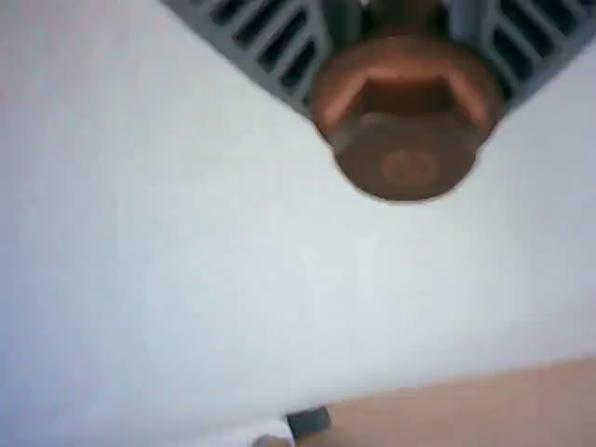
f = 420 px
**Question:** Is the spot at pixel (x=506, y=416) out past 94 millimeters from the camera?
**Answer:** Yep.

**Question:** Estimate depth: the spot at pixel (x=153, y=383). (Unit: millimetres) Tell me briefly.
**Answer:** 264 millimeters, roughly.

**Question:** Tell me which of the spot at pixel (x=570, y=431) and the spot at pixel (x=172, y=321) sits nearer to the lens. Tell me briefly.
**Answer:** Should be the spot at pixel (x=570, y=431).

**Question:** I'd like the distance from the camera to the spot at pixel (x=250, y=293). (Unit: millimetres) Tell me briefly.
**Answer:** Approximately 270 millimeters.

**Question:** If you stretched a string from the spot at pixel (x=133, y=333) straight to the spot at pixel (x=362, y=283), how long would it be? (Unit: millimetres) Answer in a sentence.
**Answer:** They're about 151 millimeters apart.

